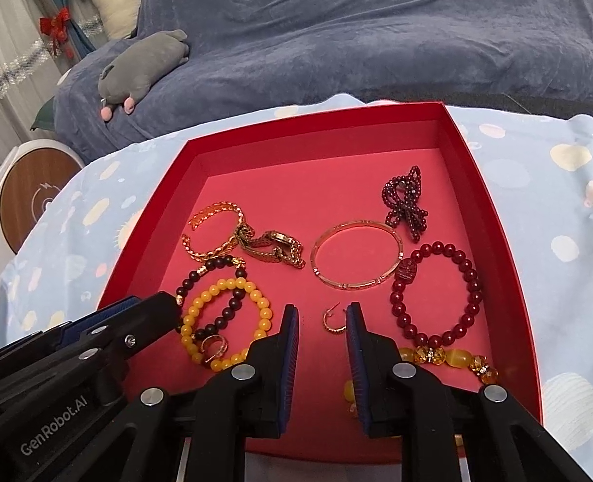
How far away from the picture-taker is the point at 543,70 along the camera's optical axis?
0.493 meters

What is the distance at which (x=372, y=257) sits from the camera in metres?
0.193

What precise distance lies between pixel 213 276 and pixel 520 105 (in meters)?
0.385

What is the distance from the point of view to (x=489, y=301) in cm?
13.7

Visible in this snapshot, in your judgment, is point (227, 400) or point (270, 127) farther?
point (270, 127)

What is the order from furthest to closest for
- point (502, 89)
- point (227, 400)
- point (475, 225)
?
1. point (502, 89)
2. point (475, 225)
3. point (227, 400)

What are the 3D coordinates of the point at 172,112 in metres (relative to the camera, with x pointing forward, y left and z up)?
(0.831, 0.396, 0.401)

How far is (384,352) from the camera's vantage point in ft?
0.274

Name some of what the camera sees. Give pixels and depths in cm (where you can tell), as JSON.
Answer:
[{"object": "red beads", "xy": [436, 293], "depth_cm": 16.3}, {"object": "bangle", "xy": [357, 254]}, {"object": "earring", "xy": [334, 320], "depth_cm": 17.3}]

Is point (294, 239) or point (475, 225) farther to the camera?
point (294, 239)

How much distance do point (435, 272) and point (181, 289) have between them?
17.8 cm

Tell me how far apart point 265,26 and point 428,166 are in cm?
106.2

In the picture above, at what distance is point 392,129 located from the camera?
0.773 ft

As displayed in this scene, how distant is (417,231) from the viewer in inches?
7.49

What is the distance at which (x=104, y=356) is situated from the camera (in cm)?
8.1

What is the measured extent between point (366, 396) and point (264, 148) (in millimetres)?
244

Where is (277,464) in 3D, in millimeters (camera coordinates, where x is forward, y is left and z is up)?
(127, 13, -118)

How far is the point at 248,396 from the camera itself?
7.3cm
